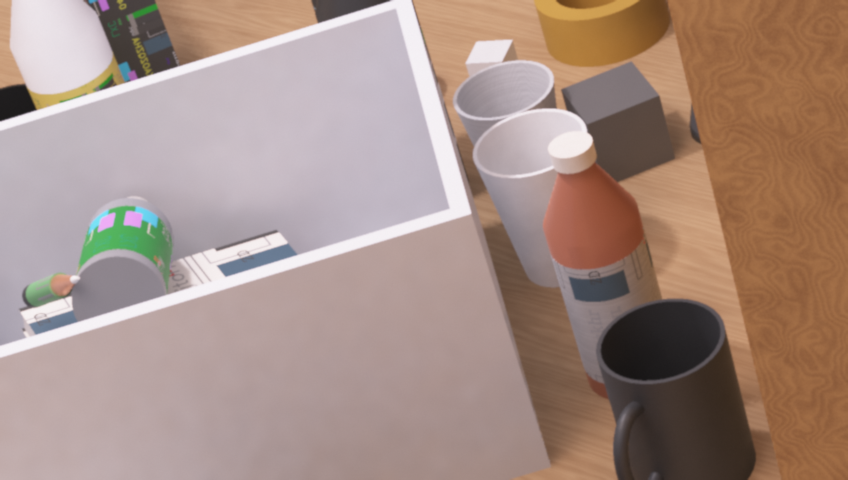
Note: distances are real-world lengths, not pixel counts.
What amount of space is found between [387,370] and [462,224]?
4.76 inches

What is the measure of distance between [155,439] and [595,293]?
12.24 inches

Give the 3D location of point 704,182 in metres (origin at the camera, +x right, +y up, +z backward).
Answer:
(0.219, 0.045, -1.781)

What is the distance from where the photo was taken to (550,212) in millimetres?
1533

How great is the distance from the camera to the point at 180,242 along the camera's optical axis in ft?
5.787

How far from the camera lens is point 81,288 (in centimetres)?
155.7

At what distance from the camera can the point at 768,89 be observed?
114.5 cm

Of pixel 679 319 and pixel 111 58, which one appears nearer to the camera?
pixel 679 319

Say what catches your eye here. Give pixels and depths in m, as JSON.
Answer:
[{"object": "block", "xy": [622, 120], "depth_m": 1.784}, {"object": "bottle", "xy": [123, 258], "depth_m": 1.551}]

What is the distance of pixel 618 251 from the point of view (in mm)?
1524

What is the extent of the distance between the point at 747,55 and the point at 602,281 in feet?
1.373

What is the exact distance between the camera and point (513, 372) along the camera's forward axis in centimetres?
151.3

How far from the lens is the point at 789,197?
1184 mm

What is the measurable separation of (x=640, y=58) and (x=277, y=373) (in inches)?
23.39

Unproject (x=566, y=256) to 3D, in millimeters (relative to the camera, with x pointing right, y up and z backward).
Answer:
(96, -11, -1531)

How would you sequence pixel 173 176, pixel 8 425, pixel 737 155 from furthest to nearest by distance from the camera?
pixel 173 176, pixel 8 425, pixel 737 155

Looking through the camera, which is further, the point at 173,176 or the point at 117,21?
the point at 117,21

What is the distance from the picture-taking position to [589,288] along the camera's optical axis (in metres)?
1.540
